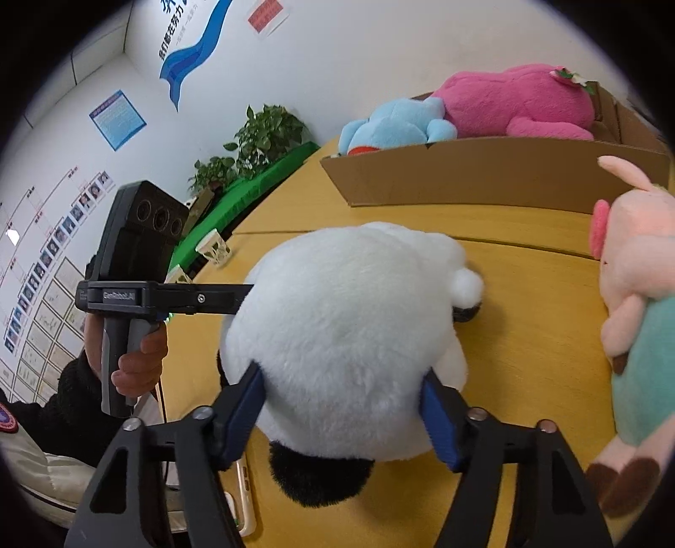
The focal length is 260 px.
Which is the closer of the two, the panda seen at (x=346, y=329) or the spot at (x=244, y=198)?
A. the panda seen at (x=346, y=329)
B. the spot at (x=244, y=198)
Answer: A.
Ranking the spot at (x=464, y=394) and the spot at (x=160, y=222) by distance from the camera, which comes out farther?
A. the spot at (x=464, y=394)
B. the spot at (x=160, y=222)
Answer: B.
Okay, the spot at (x=246, y=495) versus the spot at (x=406, y=137): which one's closer to the camera?
A. the spot at (x=406, y=137)
B. the spot at (x=246, y=495)
Answer: B.
What's the depth to the spot at (x=180, y=155)?
A. 118.9 inches
B. 70.6 inches
Answer: B.
